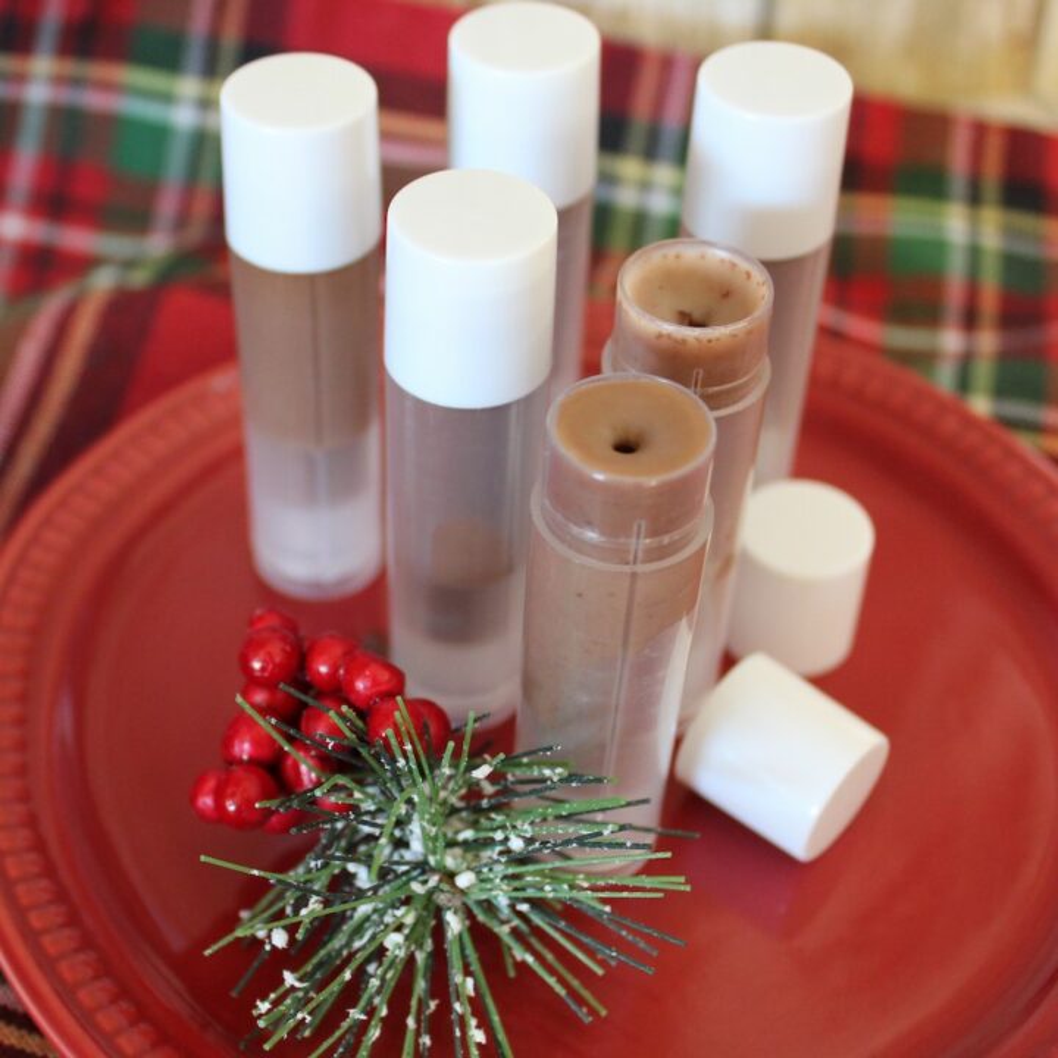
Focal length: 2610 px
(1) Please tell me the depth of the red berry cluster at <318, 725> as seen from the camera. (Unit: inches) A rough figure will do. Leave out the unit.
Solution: 10
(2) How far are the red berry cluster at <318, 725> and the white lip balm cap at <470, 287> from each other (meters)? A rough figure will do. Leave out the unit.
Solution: 0.05
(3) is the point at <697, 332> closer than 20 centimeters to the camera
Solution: No
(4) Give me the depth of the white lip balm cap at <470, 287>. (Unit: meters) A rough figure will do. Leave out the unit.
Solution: 0.25
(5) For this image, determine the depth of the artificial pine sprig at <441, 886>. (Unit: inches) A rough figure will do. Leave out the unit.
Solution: 10
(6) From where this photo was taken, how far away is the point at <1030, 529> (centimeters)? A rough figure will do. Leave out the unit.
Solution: 31
